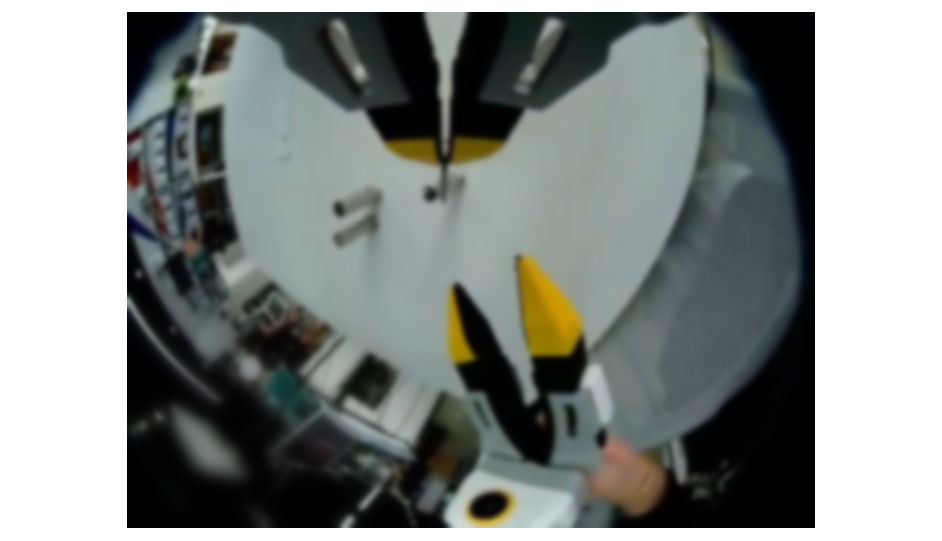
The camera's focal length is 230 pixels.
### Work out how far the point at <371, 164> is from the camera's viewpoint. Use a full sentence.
Looking through the camera, the point at <371, 164> is about 25.0 cm away.

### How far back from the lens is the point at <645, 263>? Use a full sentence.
Looking through the camera, the point at <645, 263> is about 18.3 cm away.

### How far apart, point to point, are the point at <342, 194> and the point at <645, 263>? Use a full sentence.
Measured in 3D, the distance from the point at <342, 194> to the point at <645, 263> is 40.0 cm.

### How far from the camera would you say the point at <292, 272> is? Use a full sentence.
Judging by eye, the point at <292, 272> is 49.6 cm from the camera.

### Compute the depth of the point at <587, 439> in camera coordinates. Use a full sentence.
The point at <587, 439> sits 7.3 cm from the camera.

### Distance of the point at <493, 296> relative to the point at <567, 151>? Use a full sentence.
The Euclidean distance from the point at <567, 151> to the point at <493, 296> measures 19.0 cm.

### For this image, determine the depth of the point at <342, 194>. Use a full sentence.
Seen from the camera, the point at <342, 194> lies at a depth of 29.2 cm.

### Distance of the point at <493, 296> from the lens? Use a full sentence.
The distance from the camera to the point at <493, 296> is 28.2 cm.

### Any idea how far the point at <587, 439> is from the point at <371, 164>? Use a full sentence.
The estimated distance from the point at <371, 164> to the point at <587, 439> is 32.5 cm.

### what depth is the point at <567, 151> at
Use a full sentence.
The distance between the camera and the point at <567, 151> comes out to 16.9 cm.

